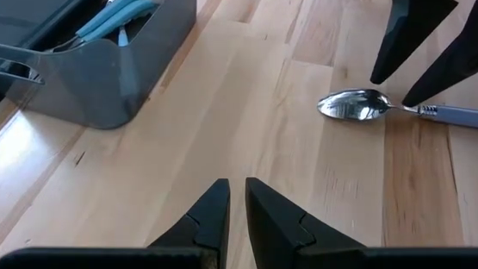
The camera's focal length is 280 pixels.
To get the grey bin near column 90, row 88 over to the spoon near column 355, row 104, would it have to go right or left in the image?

Right

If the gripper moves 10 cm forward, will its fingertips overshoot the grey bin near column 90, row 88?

Yes

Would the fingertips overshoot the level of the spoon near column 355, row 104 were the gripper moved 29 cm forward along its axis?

Yes

